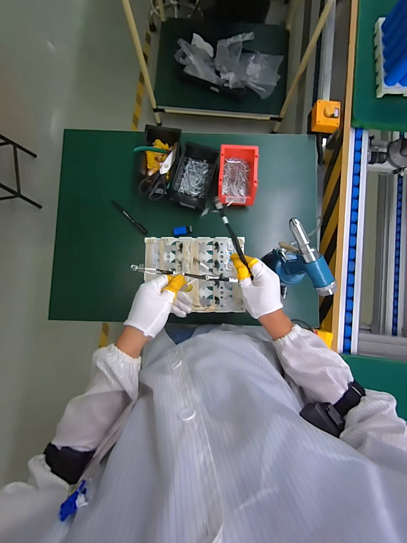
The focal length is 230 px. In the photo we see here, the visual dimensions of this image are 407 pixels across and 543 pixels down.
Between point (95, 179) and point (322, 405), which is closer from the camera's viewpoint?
point (322, 405)

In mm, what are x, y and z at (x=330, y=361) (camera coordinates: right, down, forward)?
(219, 155, 391)

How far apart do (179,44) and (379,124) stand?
120.5cm

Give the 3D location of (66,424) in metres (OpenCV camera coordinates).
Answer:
(-0.202, 0.226, 0.344)

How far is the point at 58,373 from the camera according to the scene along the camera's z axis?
150.3cm

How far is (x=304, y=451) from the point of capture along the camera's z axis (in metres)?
0.215

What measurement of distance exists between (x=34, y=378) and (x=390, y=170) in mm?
2103

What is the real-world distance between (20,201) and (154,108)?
1.228m

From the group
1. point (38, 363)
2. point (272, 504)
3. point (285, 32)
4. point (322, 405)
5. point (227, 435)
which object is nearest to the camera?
point (272, 504)

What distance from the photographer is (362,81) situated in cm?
73.2

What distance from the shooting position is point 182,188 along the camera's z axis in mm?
721

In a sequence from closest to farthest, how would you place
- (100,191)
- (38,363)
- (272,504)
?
(272,504) < (100,191) < (38,363)

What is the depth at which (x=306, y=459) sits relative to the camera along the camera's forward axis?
0.209 meters

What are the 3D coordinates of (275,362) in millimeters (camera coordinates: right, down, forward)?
(146, 183, 460)

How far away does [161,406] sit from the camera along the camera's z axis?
286 millimetres

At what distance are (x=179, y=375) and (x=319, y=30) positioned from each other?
1517 millimetres

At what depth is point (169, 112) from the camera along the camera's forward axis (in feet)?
5.067

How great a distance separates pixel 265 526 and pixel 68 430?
29.6 centimetres

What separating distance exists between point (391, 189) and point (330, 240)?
2.648 ft

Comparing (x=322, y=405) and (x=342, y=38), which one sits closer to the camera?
(x=322, y=405)

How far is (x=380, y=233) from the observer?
120.5cm

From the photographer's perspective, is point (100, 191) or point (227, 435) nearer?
point (227, 435)

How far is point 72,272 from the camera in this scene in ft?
2.464
